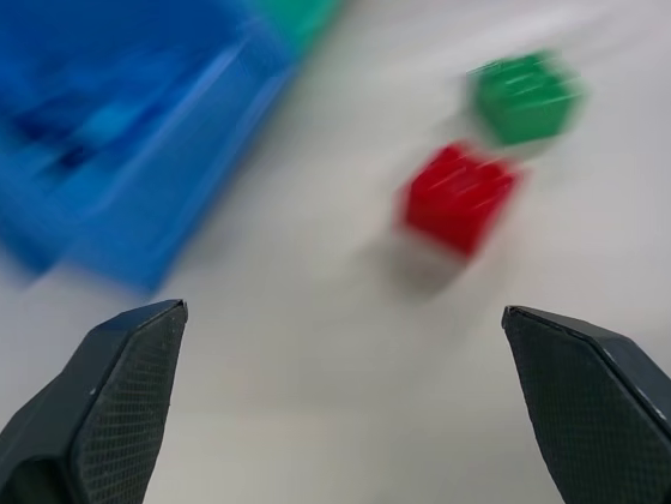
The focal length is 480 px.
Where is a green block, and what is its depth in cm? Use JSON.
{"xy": [524, 96], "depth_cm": 18.7}
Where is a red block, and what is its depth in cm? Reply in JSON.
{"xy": [458, 197], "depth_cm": 15.8}
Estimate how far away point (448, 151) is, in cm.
17.0
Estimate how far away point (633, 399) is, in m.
0.064
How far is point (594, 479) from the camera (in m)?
0.071
